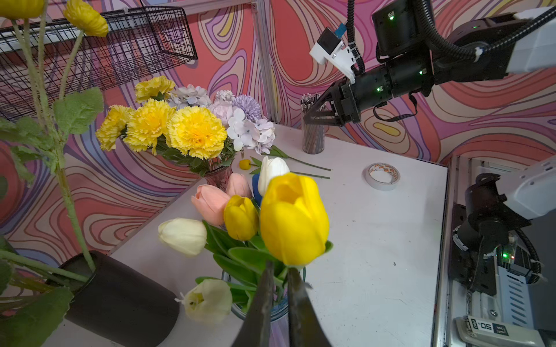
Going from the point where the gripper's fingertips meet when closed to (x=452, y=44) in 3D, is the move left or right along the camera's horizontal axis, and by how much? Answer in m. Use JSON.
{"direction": "right", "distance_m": 0.223}

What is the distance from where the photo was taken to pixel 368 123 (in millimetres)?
736

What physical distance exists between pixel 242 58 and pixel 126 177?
556 mm

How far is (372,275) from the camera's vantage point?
1.354 feet

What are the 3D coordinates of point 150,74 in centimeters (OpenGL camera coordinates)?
(-34.4, 23.9, -51.5)

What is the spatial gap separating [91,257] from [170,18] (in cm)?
53.2

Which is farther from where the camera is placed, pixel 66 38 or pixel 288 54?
pixel 288 54

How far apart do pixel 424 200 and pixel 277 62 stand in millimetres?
702

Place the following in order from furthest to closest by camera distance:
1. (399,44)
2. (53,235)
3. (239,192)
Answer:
1. (53,235)
2. (399,44)
3. (239,192)

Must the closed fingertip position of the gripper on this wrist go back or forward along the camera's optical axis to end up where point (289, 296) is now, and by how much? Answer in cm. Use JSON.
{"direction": "back", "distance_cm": 1.9}

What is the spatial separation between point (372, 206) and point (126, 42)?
727mm

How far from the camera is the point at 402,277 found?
404 millimetres

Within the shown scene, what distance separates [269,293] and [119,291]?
0.339 m

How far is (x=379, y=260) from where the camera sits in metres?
0.434

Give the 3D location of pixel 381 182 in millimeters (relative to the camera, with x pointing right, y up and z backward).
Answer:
(295, -34, -561)

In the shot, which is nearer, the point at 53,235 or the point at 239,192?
the point at 239,192

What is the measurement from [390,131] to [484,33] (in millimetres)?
494

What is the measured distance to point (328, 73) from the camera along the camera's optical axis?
2.332 feet

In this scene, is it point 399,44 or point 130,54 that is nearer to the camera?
point 399,44

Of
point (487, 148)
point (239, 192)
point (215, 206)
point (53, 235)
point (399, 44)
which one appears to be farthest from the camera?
point (487, 148)

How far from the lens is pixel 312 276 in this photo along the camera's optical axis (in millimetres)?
425

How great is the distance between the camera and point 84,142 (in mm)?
455

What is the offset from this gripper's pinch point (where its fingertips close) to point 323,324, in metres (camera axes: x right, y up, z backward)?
(0.082, -0.220, -0.268)

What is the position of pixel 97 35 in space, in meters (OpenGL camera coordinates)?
(-0.248, 0.172, -0.263)

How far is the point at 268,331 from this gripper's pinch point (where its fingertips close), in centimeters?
2.1

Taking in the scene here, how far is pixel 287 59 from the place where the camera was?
775 mm

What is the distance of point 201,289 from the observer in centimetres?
15.7
